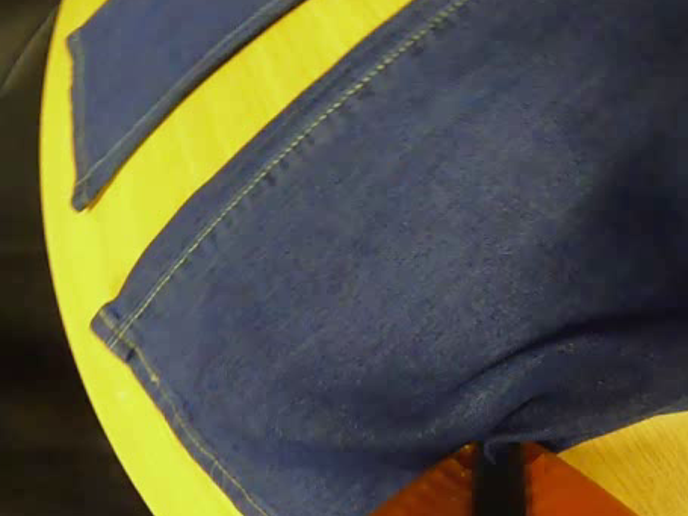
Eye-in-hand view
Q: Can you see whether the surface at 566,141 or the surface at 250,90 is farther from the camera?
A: surface at 250,90
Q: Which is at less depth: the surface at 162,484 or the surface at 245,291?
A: surface at 245,291
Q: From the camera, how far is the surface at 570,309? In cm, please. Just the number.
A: 11.4
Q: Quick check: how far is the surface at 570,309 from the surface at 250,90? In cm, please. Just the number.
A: 15.9
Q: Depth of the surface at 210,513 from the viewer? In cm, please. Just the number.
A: 17.9
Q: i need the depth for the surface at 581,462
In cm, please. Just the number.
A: 10.8
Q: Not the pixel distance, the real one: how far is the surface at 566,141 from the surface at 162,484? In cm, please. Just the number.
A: 23.2
